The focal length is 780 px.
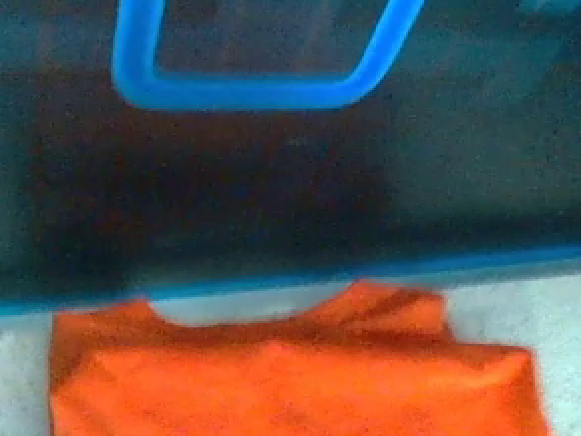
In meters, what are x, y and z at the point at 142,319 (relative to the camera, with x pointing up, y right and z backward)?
(-0.056, -0.081, -0.424)

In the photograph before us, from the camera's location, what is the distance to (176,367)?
385 millimetres

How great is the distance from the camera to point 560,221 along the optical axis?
1.856 ft

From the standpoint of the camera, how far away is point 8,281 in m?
0.424

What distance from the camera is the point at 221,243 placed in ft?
1.503

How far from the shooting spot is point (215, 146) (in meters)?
0.389

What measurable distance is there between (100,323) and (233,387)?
7.9 cm

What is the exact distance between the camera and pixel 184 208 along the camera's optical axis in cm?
41.9

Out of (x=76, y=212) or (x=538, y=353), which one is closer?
(x=76, y=212)

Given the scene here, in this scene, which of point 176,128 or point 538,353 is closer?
point 176,128

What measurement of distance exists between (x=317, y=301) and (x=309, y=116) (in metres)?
0.142

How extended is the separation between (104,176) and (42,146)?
0.121ft

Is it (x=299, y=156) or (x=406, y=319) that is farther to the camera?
(x=406, y=319)

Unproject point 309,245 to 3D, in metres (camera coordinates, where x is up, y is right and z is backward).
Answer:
(-0.018, 0.012, -0.489)

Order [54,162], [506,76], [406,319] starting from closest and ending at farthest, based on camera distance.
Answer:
[54,162] < [506,76] < [406,319]

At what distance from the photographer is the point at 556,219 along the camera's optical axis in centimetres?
56.5

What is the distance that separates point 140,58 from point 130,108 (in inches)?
1.13

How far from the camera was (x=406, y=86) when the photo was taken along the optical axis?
396 mm

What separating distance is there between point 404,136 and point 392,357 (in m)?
0.123

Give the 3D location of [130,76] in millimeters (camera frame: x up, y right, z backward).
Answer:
(60, -69, -336)

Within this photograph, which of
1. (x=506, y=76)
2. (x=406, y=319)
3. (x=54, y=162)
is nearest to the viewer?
(x=54, y=162)

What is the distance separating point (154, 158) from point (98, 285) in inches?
4.12

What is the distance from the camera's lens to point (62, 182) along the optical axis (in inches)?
14.77
